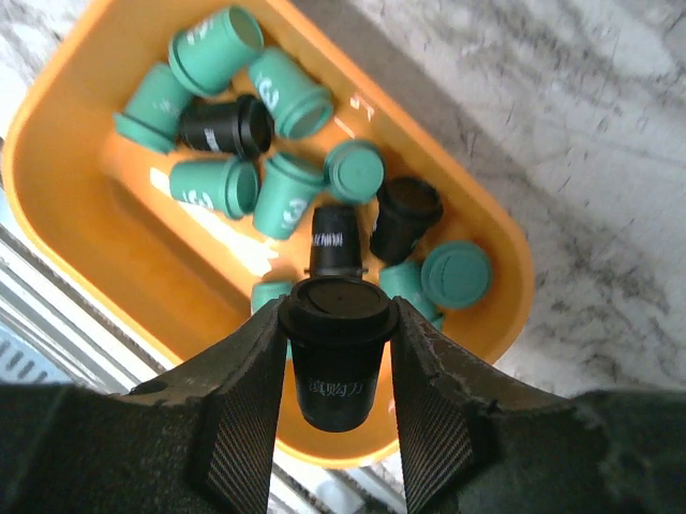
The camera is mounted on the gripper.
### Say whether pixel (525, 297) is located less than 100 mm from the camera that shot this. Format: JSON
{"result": false}

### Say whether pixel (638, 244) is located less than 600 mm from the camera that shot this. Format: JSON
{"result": true}

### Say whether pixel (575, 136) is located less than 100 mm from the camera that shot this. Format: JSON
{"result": false}

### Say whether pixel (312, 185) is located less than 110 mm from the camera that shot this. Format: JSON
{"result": false}

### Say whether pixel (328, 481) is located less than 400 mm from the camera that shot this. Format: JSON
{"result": true}

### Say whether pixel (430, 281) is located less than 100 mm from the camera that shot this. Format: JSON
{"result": false}

